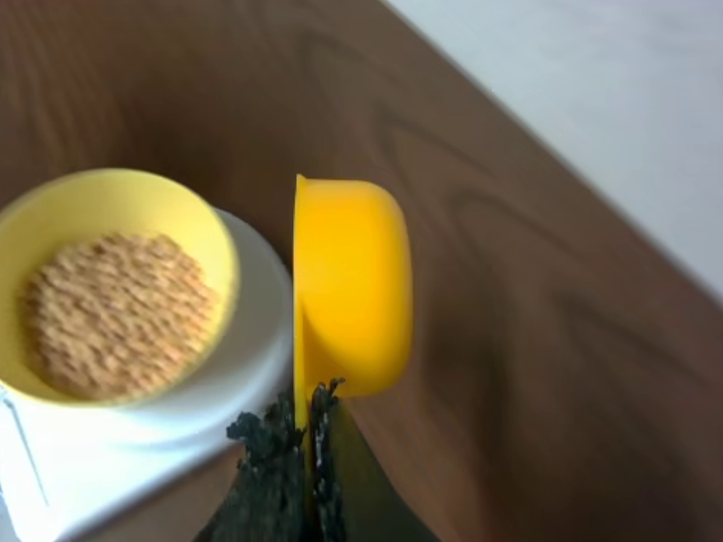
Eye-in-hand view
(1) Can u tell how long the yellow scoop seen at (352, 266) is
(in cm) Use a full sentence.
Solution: In the real world, the longest dimension of the yellow scoop seen at (352, 266) is about 5 centimetres.
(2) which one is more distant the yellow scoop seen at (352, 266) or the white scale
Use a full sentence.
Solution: Looking at the yellow scoop seen at (352, 266) and the white scale, the one further back is the white scale.
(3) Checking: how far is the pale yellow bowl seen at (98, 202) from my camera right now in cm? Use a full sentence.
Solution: The camera's distance to the pale yellow bowl seen at (98, 202) comes out to 26 centimetres.
